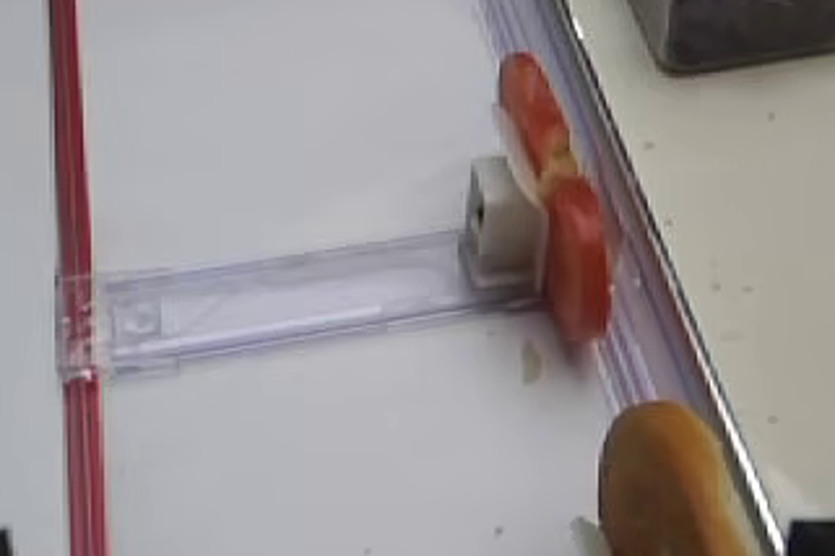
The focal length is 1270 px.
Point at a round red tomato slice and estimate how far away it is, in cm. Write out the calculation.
Position in the image: (576, 263)
Opposite edges: (577, 180), (577, 344)
Size in pixels = 344 - 180 = 164 px
Physical size ≈ 4.7 cm
Depth = focal length * physical size / size in pixels = 1270 * 4.7 / 164 = 36.4 cm
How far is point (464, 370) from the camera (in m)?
0.40
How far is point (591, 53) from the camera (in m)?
0.48
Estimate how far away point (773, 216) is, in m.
0.43
